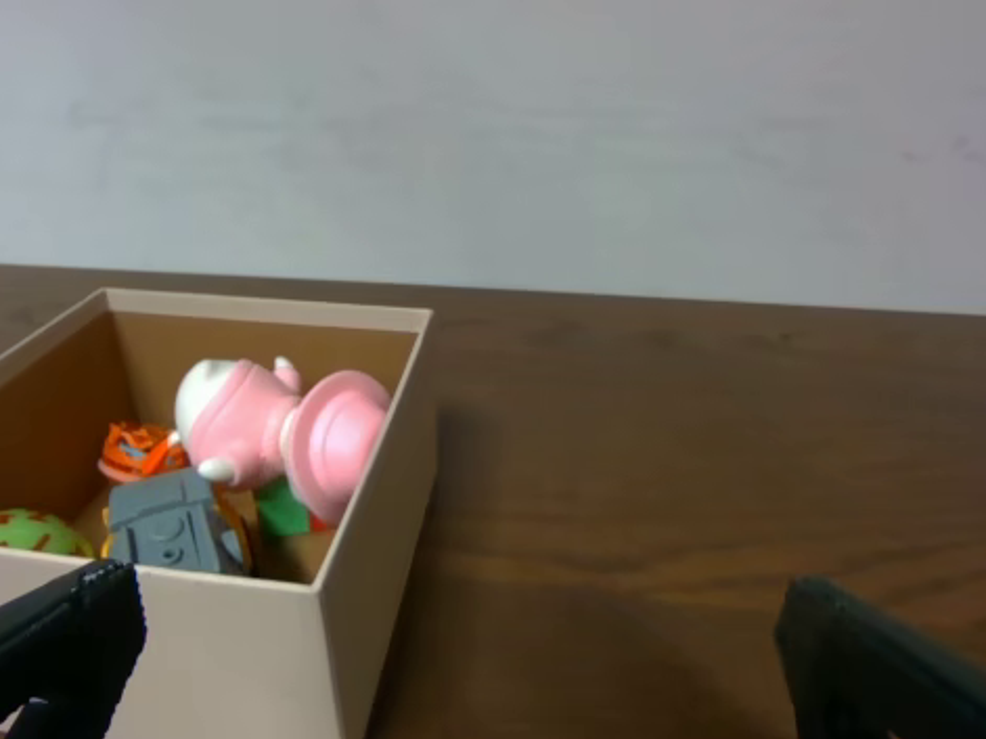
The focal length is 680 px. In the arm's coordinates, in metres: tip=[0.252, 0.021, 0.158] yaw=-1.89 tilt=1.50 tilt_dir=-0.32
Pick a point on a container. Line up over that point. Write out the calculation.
Container: at (367, 566)
Going straight down, the gripper lands: below the picture
Offset right in the picture ~ -0.036 m
Offset up in the picture ~ 0.109 m
Picture right, in the arm's axes = (cos(yaw), sin(yaw)) = (cos(-1.89), sin(-1.89)) = (-0.314, -0.949)
Picture up, in the arm's axes = (-sin(yaw), cos(yaw)) = (0.949, -0.314)
Move = offset right * picture right + offset up * picture up = -0.036 * (-0.314, -0.949) + 0.109 * (0.949, -0.314) = (0.115, 0.000) m
Goal = tip + move = (0.252, 0.021) + (0.115, 0.000) = (0.367, 0.021) m
Length of the move = sqrt(0.115**2 + 0.000**2) = 0.115 m
Lined up to begin with (within 0.02 m)? 0.115 >= 0.02, so no
